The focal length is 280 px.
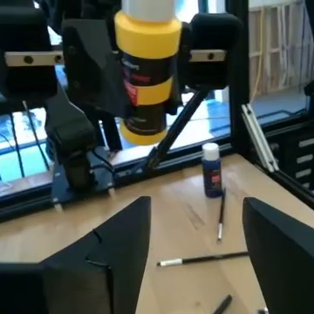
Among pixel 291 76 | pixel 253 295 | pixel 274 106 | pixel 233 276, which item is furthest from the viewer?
pixel 291 76

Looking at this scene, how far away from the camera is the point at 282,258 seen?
73 millimetres

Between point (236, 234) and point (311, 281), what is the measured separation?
1.260 feet

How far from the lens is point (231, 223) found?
446mm

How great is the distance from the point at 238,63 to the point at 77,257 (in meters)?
0.57

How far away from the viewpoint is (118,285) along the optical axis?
0.06 meters

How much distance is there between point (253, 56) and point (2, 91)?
134.71 inches

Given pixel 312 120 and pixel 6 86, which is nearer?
pixel 6 86

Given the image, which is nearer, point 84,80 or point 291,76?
point 84,80

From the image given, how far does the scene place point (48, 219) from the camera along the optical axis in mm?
538

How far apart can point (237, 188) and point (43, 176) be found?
439 mm

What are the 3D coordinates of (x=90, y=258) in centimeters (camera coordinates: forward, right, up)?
(6.1, -1.4, -2.2)

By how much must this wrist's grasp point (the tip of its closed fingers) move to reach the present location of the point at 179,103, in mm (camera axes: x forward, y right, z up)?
(58, -2, 52)

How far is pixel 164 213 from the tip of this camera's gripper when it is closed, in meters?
0.40

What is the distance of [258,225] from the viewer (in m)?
0.09

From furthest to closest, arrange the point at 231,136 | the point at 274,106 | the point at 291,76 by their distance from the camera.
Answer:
the point at 291,76 → the point at 274,106 → the point at 231,136

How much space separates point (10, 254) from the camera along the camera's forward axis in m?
0.47

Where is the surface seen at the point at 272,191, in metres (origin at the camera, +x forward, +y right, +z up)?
(0.502, 0.210, -0.063)

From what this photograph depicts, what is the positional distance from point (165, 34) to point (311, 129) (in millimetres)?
660

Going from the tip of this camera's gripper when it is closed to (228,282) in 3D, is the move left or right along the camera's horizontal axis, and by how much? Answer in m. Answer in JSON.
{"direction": "right", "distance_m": 0.075}

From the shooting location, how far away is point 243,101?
0.59 m

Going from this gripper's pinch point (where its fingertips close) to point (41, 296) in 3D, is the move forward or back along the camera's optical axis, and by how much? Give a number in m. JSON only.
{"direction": "back", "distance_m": 0.072}

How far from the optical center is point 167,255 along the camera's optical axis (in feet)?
1.35

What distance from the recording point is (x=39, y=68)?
21.2cm

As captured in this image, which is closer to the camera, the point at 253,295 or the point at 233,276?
the point at 253,295

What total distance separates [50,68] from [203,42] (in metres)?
0.12

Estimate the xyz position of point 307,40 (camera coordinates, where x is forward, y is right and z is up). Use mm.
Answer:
(3238, 1776, 1374)
